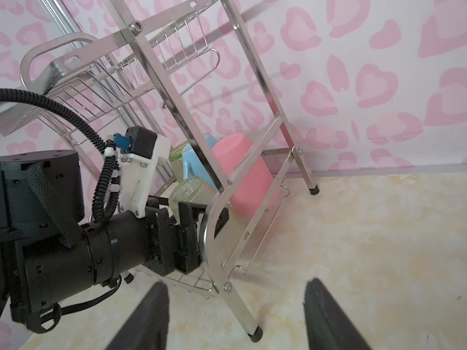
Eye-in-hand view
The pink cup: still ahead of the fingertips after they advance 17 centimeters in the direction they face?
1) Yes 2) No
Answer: 1)
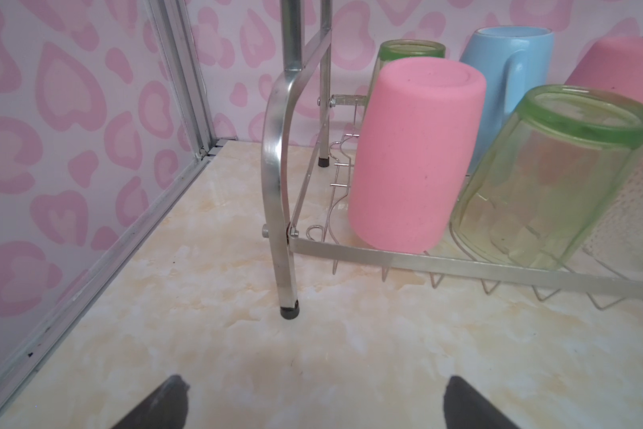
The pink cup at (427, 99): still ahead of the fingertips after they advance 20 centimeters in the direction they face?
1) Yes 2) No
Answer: 2)
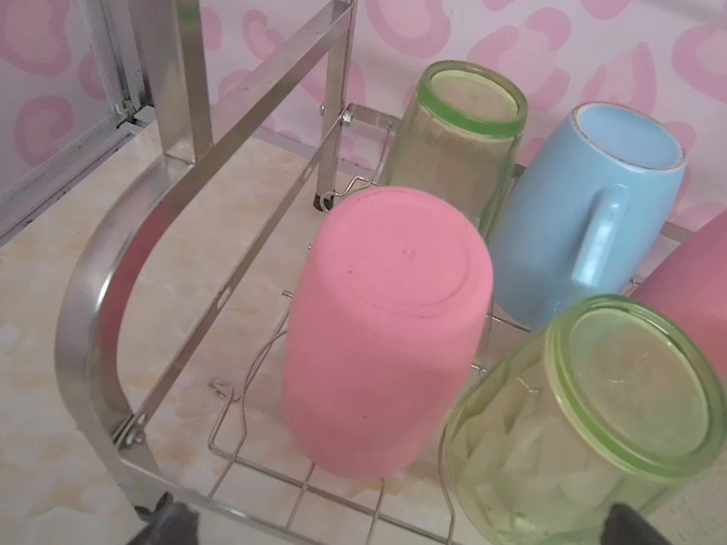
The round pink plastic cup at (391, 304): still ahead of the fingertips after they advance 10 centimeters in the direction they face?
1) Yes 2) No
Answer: 2)
